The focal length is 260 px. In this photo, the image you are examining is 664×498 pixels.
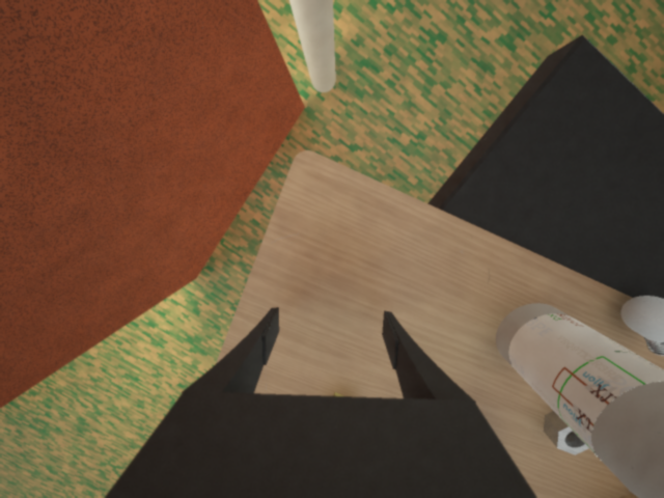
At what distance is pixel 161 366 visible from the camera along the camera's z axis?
129.3 cm

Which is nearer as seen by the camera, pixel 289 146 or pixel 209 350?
pixel 289 146

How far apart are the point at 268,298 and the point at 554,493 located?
11.14 inches

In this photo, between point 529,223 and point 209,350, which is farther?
point 209,350

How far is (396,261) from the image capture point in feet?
0.57

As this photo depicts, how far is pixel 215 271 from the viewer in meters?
1.17

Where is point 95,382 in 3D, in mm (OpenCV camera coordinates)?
(-1186, 670, 1326)

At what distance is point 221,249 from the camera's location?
1142 millimetres

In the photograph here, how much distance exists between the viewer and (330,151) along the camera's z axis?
3.394 ft

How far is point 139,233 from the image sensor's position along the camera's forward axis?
1.771 feet

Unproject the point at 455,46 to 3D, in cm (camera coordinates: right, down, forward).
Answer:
(44.1, -72.1, 93.8)

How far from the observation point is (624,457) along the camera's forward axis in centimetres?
10.1

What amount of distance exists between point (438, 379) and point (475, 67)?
1.21 meters

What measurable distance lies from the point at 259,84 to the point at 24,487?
2.53m

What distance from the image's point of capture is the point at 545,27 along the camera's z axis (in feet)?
3.01

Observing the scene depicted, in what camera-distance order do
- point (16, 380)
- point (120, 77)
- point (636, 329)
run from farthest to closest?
point (16, 380)
point (120, 77)
point (636, 329)

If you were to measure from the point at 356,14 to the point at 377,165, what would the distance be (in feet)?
1.69
